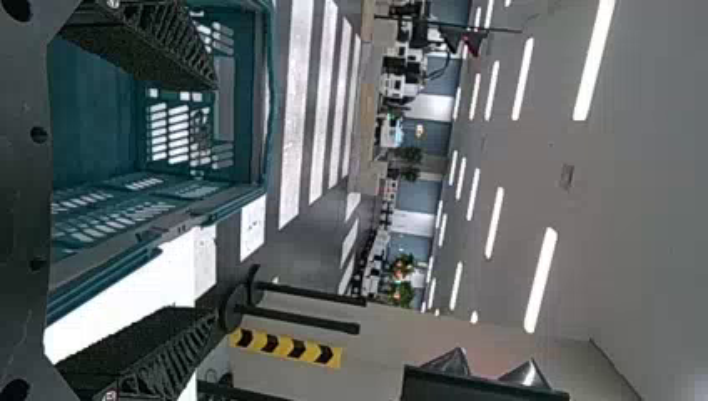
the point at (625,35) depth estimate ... 9.9 ft
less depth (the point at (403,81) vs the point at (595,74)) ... the point at (595,74)
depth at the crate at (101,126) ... 1.2 ft
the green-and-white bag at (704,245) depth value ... green-and-white bag not found
